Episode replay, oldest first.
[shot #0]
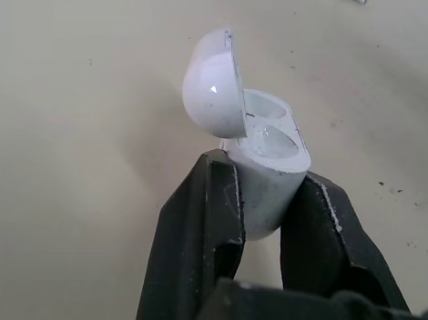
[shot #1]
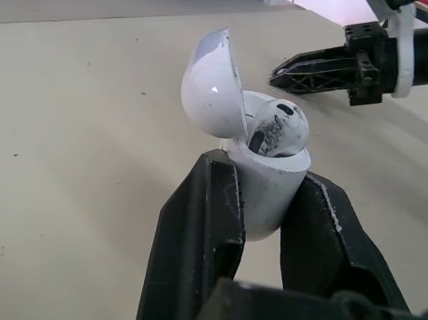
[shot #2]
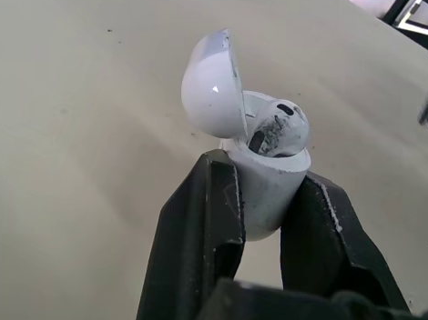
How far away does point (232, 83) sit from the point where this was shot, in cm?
Around 7.1 centimetres.
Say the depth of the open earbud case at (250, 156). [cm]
About 7.7 centimetres.
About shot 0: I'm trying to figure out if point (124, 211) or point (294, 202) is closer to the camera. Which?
point (294, 202)
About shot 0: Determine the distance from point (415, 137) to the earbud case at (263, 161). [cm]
Straight line: 15.0 centimetres.
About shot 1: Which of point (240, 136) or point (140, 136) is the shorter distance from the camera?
Going with point (240, 136).
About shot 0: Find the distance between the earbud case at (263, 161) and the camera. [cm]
Maybe 7.9 centimetres.
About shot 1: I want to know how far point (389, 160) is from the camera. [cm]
Maybe 27.0 centimetres.
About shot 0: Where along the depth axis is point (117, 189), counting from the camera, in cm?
Roughly 11.3 centimetres.
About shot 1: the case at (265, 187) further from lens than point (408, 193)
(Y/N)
N.
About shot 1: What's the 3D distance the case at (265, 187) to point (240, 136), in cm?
I'd say 1.2 centimetres.
